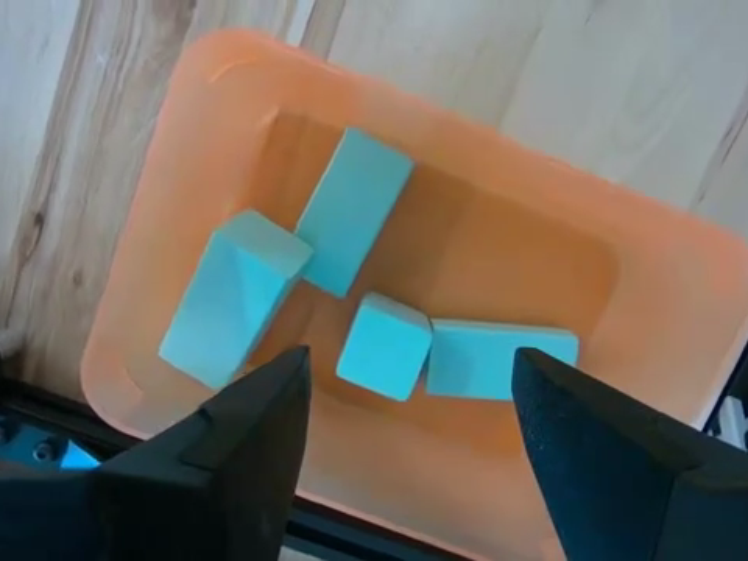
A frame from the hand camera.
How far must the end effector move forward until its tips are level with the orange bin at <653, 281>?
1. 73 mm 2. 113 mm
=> 2. 113 mm
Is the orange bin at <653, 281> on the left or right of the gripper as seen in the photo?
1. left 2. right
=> 2. right
